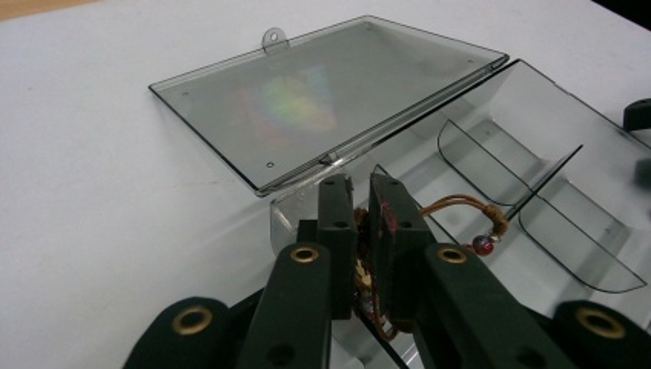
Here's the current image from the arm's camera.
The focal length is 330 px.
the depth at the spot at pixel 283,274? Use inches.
2.6
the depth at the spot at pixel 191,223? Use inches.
6.1
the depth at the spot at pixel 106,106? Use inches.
7.3
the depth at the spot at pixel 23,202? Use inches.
5.9
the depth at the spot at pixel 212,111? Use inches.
7.7
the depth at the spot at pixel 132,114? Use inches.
7.3
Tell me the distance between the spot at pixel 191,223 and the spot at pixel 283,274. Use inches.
4.2
